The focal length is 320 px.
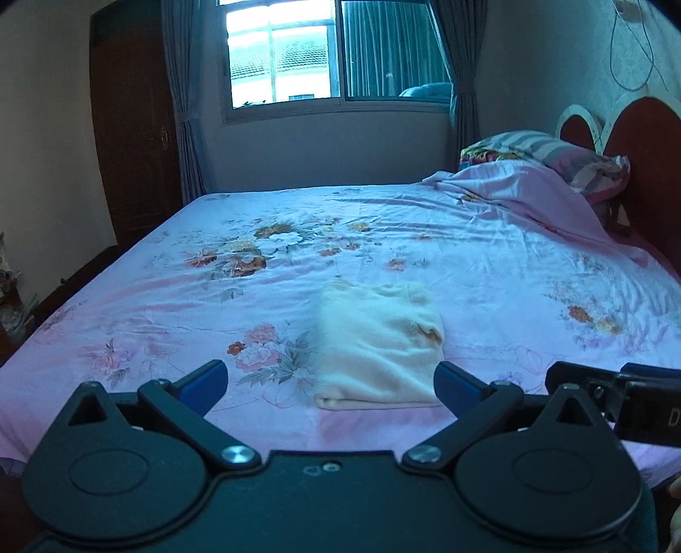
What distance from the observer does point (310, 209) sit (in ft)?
3.811

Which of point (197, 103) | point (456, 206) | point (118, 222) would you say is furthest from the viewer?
point (118, 222)

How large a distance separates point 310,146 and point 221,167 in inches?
26.50

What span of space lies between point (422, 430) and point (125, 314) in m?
0.644

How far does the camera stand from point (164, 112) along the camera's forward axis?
1.878 metres

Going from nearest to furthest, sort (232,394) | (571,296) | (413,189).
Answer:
(232,394), (571,296), (413,189)

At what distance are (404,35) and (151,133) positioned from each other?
8.121ft

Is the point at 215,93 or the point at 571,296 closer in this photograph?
the point at 571,296

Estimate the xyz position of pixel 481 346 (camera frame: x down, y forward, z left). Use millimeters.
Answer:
(94, 463, -239)

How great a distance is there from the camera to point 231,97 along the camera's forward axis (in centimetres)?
191.8

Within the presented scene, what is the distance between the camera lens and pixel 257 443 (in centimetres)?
34.1

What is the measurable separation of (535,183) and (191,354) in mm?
1121

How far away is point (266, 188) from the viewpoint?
7.089 ft

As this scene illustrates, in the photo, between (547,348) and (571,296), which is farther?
(571,296)

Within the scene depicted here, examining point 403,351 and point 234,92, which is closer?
point 403,351

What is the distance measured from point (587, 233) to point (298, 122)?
1866 mm

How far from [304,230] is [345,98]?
1.520m

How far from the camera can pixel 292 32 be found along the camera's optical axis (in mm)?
1786

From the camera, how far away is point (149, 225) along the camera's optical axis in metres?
2.300

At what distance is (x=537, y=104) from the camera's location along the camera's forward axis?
4.694 feet

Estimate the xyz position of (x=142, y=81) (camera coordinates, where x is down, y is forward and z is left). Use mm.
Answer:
(-1603, 1734, 1470)

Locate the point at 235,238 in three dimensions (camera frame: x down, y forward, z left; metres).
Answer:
(-0.160, 0.963, 0.306)

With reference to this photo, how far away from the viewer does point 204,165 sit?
2.001 meters
